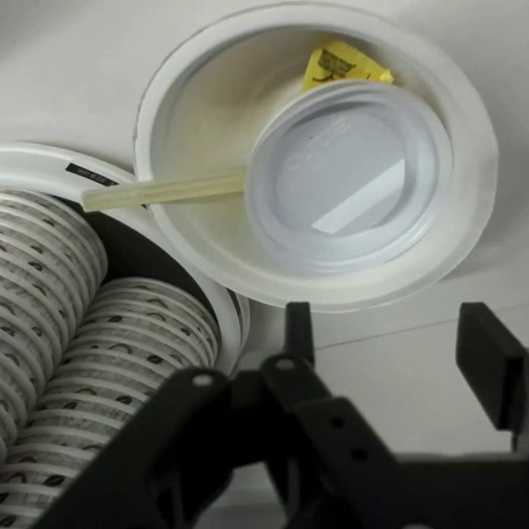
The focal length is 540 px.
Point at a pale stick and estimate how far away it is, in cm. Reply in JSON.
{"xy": [162, 191], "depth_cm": 24.2}
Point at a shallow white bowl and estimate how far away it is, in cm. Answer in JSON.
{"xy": [205, 110], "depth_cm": 24.9}
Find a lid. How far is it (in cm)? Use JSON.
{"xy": [349, 177], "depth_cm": 27.2}
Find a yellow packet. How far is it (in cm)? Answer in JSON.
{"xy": [339, 65], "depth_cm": 23.2}
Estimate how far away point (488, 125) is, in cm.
19.8
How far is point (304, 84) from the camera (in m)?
0.24
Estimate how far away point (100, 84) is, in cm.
27.2
